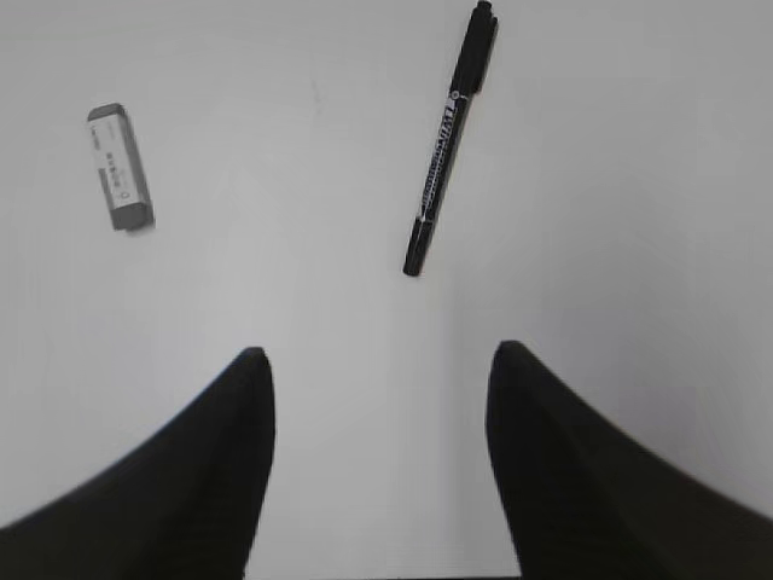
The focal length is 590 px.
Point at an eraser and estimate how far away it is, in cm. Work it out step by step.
Pixel: (116, 156)
Endpoints: (103, 105), (135, 229)
Apparent size = sqrt((135 - 103)**2 + (229 - 105)**2) = 128 px
Real size ~ 6.3 cm
Distance from the camera = focal length * real size / apparent size = 590 * 6.3 / 128 = 29.0 cm
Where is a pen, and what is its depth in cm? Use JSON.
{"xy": [476, 47], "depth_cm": 28.2}
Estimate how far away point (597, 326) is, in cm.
28.0
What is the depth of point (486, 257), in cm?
28.4
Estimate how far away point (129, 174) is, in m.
0.281
